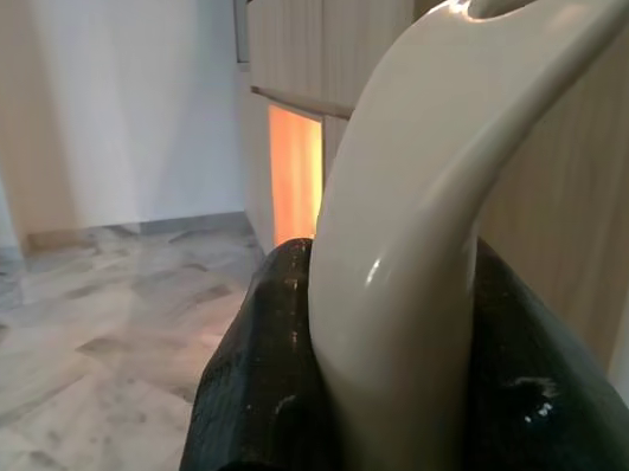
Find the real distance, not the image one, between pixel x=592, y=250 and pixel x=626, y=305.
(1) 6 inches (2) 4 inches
1
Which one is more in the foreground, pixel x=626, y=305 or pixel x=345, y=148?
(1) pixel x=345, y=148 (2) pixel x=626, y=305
1
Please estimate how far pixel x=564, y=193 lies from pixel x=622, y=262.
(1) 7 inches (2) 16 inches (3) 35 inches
1
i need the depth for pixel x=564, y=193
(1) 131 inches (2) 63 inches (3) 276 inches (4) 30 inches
4
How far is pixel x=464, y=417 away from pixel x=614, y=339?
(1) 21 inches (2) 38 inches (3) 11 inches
2
